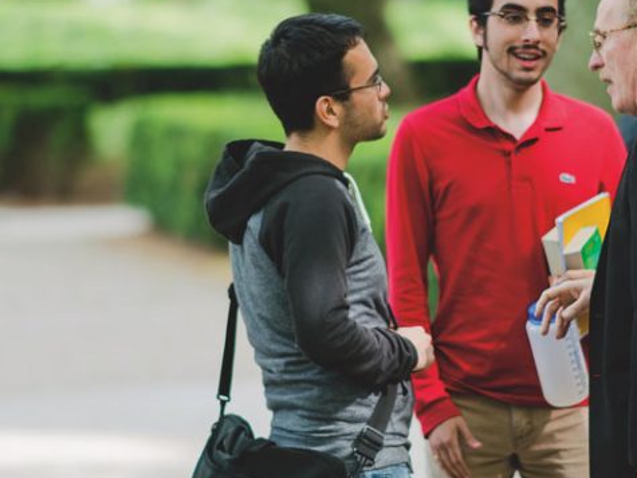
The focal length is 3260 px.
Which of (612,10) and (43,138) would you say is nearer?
(612,10)

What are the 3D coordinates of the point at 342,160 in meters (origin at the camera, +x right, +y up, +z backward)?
(0.05, 0.16, -6.77)

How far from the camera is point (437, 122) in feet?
26.1

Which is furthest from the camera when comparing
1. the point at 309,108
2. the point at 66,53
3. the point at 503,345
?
the point at 66,53

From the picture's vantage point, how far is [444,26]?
64.4m

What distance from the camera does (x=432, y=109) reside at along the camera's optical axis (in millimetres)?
8022

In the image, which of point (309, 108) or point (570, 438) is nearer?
point (309, 108)

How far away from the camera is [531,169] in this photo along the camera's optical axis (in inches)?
309

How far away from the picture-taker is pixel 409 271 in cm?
793

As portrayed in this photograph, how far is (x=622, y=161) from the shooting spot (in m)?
8.13

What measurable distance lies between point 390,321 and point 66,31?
2091 inches

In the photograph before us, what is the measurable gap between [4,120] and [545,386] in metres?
35.2

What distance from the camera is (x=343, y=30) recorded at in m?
6.67

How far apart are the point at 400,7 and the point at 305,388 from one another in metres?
61.9

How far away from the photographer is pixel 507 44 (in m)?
7.83

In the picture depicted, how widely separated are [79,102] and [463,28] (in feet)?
75.1

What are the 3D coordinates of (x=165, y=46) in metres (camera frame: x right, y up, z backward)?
(-2.72, 3.43, -58.29)

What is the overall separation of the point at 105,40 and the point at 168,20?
3.07m

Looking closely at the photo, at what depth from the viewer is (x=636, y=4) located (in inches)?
268

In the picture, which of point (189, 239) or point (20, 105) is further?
point (20, 105)

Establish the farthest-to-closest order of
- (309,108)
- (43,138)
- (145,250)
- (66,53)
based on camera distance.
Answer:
(66,53) → (43,138) → (145,250) → (309,108)

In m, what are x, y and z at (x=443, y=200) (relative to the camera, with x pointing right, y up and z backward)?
(0.30, 0.09, -7.91)

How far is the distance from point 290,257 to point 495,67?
1.78 metres
